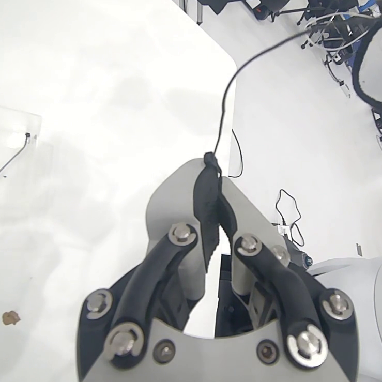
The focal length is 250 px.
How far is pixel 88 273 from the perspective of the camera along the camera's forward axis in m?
0.270

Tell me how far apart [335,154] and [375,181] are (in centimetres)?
114.9

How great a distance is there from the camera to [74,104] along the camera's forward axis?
306 millimetres

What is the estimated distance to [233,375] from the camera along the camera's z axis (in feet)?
0.183

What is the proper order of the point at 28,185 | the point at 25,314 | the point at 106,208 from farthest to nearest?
the point at 106,208 → the point at 28,185 → the point at 25,314

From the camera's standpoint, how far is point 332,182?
2.469m

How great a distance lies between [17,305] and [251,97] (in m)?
2.076

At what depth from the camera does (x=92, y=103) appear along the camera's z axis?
0.320 meters

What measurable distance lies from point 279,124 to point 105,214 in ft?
7.030

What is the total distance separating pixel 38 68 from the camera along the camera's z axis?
289 millimetres

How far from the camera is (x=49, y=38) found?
304 mm

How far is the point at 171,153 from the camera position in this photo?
1.251ft

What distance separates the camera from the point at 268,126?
6.664 ft

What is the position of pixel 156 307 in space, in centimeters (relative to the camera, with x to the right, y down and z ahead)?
(-1.0, 3.4, 7.5)

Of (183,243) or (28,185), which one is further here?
(28,185)

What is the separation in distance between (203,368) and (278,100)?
2.512 meters

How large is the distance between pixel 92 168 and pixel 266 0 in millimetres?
2481

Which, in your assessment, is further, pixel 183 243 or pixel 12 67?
pixel 12 67

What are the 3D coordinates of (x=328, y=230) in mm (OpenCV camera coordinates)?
(1259, 370, 2169)

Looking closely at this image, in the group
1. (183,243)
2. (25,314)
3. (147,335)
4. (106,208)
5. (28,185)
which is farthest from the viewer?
(106,208)

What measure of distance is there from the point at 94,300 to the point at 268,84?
8.156 feet

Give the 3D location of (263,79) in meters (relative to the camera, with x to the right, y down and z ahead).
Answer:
(0.658, -1.026, 2.171)

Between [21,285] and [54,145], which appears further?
[54,145]
